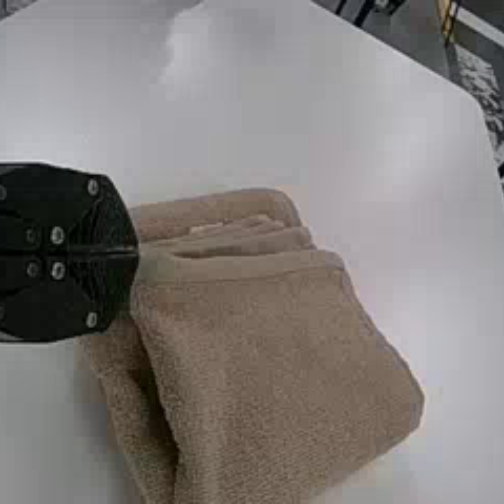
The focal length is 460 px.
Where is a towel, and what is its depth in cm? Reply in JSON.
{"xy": [263, 393], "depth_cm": 25.5}
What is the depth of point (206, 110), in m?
0.457
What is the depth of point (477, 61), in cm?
364.2
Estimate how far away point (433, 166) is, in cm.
59.4
